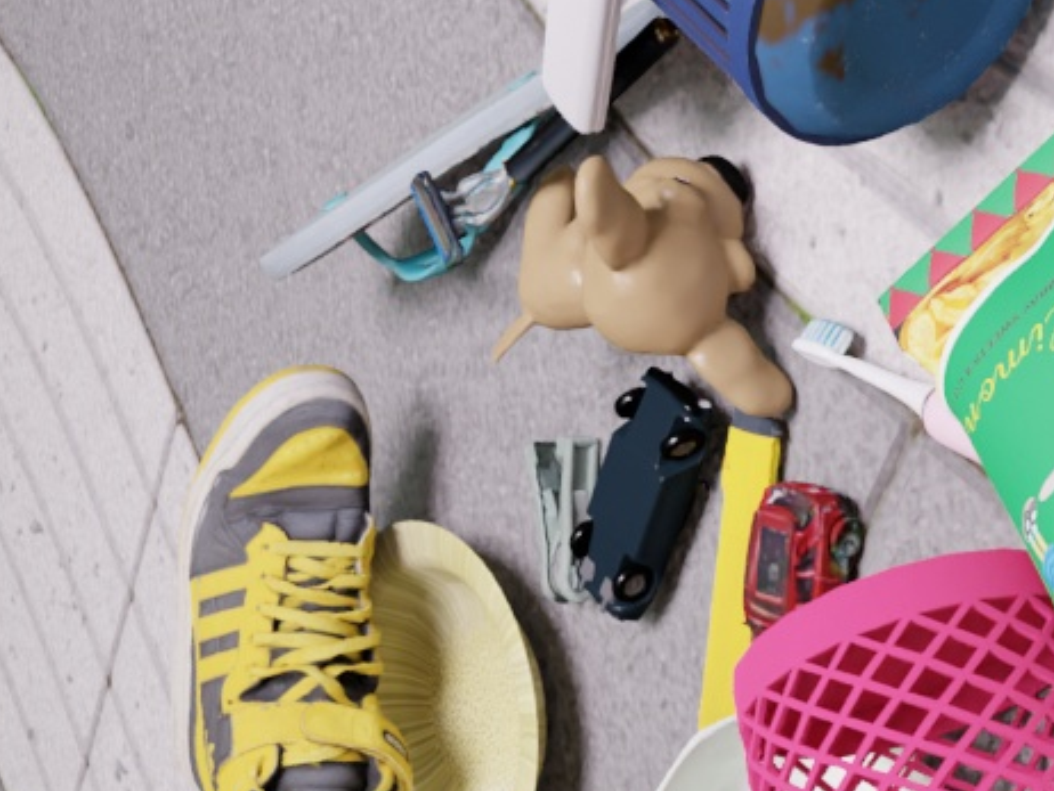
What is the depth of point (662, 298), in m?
0.794
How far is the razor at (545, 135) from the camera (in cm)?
83.6
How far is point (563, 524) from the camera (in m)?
0.936
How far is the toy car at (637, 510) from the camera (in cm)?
89.0
